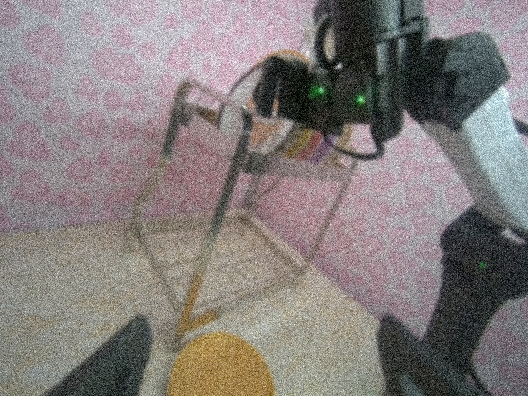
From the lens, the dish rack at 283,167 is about 0.39 m away.
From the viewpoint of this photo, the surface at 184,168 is 0.79 m away.
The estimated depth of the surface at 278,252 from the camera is 0.76 m.
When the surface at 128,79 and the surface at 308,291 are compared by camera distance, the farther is the surface at 308,291.
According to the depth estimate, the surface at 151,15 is 0.53 m from the camera.
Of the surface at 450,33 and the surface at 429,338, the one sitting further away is the surface at 450,33.
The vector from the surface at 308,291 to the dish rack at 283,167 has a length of 0.47 m.
